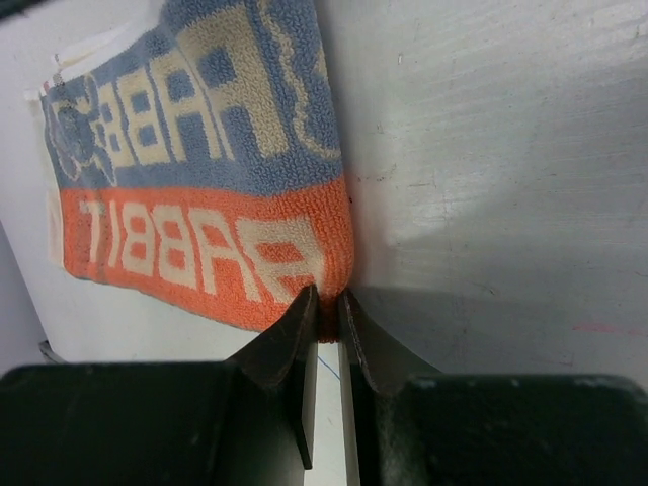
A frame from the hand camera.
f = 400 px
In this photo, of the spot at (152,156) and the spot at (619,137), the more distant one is the spot at (152,156).
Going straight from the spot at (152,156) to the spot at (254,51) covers nine centimetres.
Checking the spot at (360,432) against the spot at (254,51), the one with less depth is the spot at (360,432).
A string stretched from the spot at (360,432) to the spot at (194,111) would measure thirteen centimetres.
